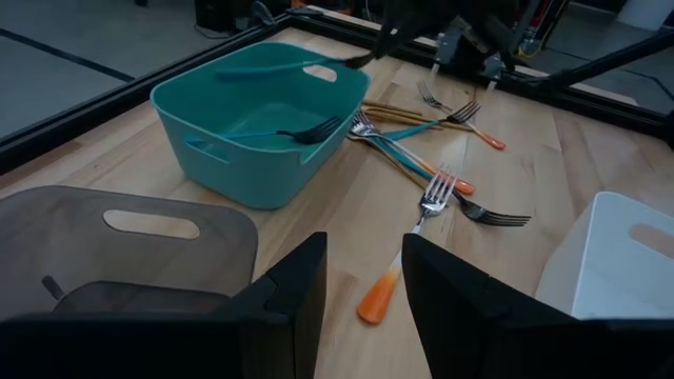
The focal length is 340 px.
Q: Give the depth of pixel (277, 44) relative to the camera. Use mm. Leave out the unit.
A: 406
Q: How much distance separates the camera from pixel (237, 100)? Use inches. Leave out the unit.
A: 15.5
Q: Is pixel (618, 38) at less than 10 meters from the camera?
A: yes
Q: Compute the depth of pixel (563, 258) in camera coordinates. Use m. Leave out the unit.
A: 0.272
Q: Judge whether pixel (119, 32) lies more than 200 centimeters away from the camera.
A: yes
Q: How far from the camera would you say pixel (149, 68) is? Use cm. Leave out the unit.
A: 223.2
